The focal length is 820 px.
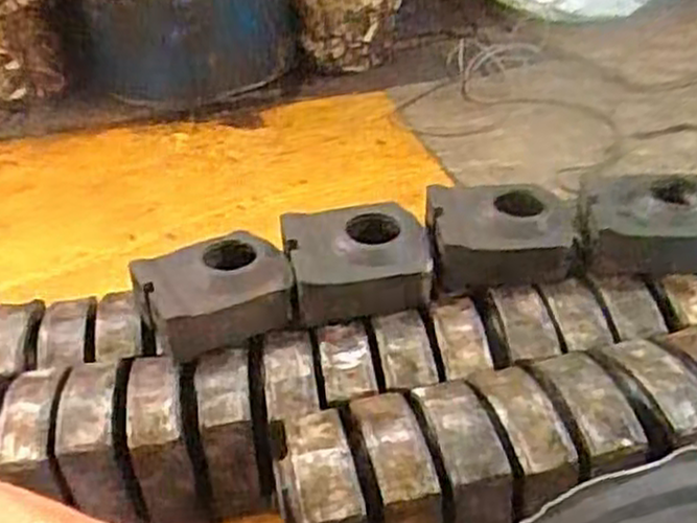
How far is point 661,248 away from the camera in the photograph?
3.529 ft

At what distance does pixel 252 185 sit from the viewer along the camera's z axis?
188.7 cm

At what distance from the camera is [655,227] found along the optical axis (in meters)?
1.084

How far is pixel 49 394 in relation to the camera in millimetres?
1017

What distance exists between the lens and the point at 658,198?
112.0 cm

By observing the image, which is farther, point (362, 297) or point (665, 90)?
point (665, 90)

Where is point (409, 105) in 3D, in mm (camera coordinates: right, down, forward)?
(156, -401, 2098)

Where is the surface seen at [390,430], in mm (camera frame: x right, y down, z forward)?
(46, 187, 905)

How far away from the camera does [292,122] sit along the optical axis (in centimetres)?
211.4

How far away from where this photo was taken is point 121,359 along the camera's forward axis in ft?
3.571

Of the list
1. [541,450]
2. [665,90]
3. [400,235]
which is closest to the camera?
[541,450]

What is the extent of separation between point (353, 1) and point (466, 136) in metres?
0.613

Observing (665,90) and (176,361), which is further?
(665,90)

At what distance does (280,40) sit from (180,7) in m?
0.301

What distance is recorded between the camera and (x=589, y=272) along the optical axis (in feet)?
3.616

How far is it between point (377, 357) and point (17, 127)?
1957 mm

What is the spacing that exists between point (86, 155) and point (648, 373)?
1675 millimetres

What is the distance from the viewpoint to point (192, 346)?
1065mm

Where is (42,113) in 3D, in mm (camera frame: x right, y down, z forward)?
(-940, -454, 2522)

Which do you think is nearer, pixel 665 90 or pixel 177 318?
pixel 177 318

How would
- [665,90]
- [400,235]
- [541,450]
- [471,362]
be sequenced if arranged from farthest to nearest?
[665,90] → [400,235] → [471,362] → [541,450]

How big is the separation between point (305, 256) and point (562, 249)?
34.6cm

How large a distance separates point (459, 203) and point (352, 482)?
46.5 cm
